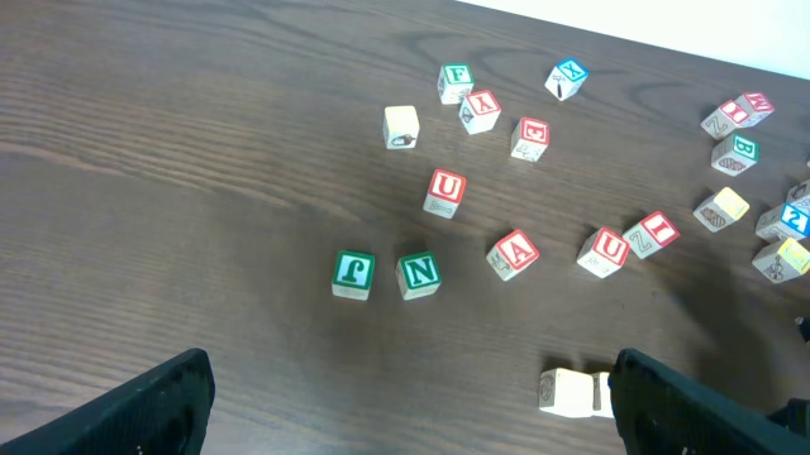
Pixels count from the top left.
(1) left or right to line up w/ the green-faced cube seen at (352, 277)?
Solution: Left, as far as I can tell.
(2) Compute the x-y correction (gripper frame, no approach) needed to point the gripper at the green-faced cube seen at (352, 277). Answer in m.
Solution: The gripper should go 0.044 m to the left and 0.107 m down.
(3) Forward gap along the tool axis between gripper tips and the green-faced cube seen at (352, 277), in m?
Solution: 0.206 m along the approach axis.
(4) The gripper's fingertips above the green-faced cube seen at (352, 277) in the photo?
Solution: No.
